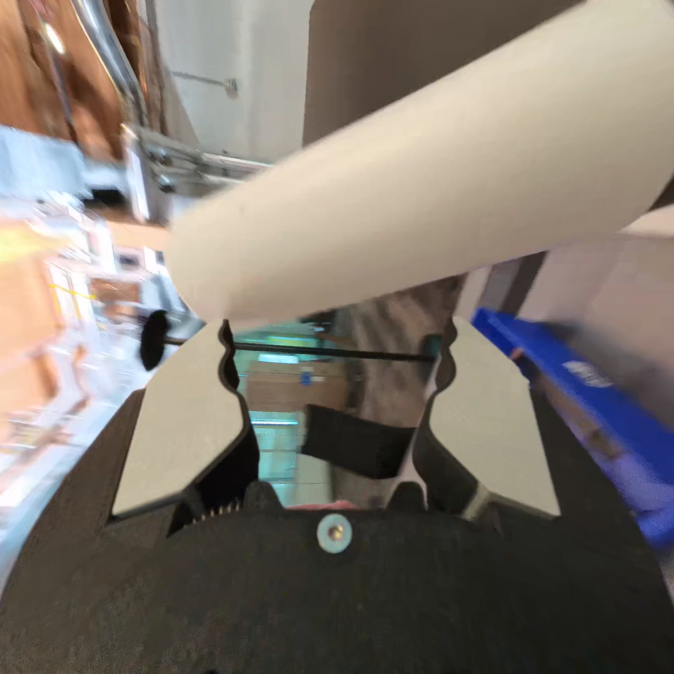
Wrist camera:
### whats closer to the camera the spot at (530,615) or the spot at (392,22)
the spot at (530,615)

### Give me the range from the camera to the spot at (341,396).
about 4.097 meters

### Range to the spot at (507,255)?
about 0.108 meters

### Which is the more distant of the spot at (91,500) and the spot at (55,187)?
the spot at (55,187)

### Estimate the distance that separates the spot at (55,187) and the spot at (91,500).
about 2.614 meters

### Determine whether the spot at (174,144) is positioned at a distance of less than 4.5 meters from the camera. (Y/N)
Y

